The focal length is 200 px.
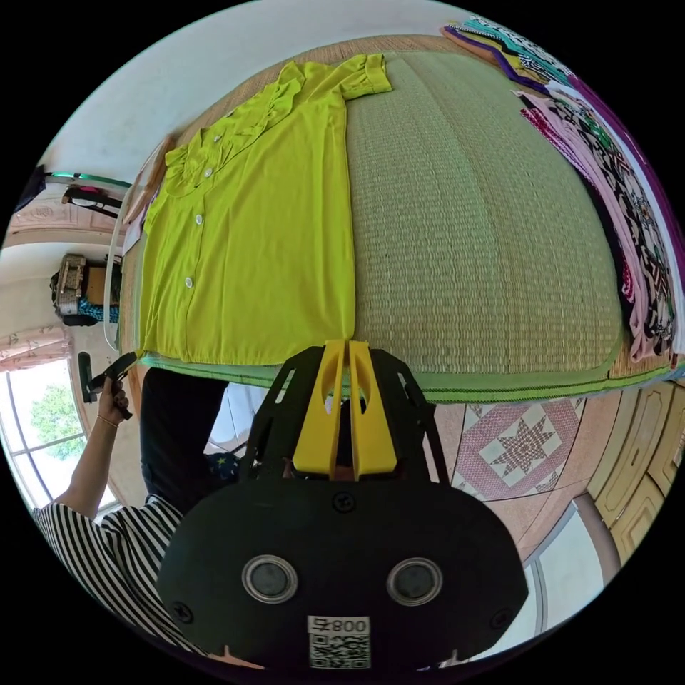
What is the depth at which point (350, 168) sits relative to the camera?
177mm

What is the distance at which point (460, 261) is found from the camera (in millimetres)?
149

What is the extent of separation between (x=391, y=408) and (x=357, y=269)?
0.147 m

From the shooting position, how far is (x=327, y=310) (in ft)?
0.632

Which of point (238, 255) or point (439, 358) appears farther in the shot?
point (238, 255)

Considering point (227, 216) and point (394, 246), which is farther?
point (227, 216)

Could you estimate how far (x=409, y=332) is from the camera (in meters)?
0.170

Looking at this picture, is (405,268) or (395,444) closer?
(395,444)

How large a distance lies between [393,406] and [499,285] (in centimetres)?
15.2

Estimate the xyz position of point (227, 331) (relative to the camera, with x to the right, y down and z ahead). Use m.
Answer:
(-0.148, -0.022, 0.236)

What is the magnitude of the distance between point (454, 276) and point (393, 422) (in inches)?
5.72

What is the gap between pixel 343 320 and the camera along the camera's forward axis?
18.7cm

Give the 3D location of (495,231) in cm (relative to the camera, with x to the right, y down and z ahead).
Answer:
(14.2, -10.7, 13.1)

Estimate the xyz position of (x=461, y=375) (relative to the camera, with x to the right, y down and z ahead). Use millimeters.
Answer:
(105, 24, 155)

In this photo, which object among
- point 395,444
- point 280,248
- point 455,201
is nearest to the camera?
point 395,444

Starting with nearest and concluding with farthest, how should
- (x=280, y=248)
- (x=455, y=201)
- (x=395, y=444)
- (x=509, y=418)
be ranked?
(x=395, y=444)
(x=455, y=201)
(x=280, y=248)
(x=509, y=418)

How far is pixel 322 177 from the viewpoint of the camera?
0.181m

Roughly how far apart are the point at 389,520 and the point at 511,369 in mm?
170

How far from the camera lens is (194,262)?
0.274 meters

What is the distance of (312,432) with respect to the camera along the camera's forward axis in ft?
0.225

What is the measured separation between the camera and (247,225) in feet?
0.740

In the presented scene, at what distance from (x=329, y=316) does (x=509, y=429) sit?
826 millimetres

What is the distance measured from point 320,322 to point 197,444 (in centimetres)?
44.9
